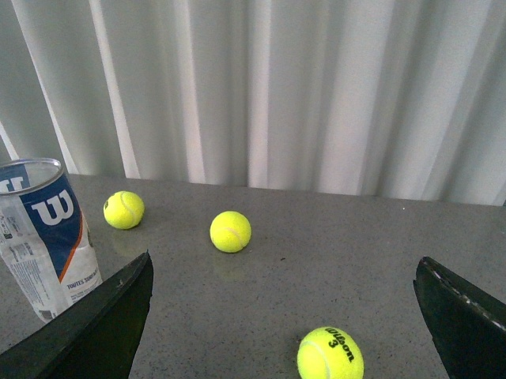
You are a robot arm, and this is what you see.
the tennis can at [48, 238] sideways correction = left by 199 millimeters
the tennis can at [48, 238] along-axis offset from the gripper tips = 155 millimeters
